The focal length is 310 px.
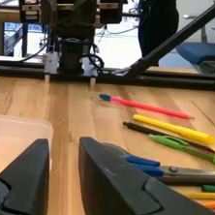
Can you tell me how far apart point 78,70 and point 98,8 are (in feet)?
0.692

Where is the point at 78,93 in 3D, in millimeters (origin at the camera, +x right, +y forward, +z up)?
(-63, 678, 30)

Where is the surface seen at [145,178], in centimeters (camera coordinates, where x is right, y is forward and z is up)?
(0.8, 7.8, -1.7)

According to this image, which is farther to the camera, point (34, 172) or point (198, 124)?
point (198, 124)

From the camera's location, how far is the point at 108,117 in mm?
586

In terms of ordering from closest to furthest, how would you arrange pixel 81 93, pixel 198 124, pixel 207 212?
pixel 207 212 < pixel 198 124 < pixel 81 93

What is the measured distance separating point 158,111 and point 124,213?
0.579 m

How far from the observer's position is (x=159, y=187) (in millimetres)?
74

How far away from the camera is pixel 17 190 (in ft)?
0.215

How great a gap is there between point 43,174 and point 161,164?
0.401 m

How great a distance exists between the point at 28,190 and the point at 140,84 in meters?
0.730

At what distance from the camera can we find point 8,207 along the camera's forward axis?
0.059 meters

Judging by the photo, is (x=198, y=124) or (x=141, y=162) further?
(x=198, y=124)

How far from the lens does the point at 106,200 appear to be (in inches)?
3.05

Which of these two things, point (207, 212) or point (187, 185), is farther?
point (187, 185)

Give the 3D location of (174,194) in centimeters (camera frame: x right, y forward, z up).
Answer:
(1.4, 7.1, -1.8)

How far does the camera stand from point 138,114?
61.9 cm

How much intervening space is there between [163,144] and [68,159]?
0.162 meters

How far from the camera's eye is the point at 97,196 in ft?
0.276

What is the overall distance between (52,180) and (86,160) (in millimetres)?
311

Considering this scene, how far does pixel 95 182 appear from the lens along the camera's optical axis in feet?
0.279

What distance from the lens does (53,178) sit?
0.392 m

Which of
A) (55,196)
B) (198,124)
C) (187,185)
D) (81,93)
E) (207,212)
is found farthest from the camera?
(81,93)
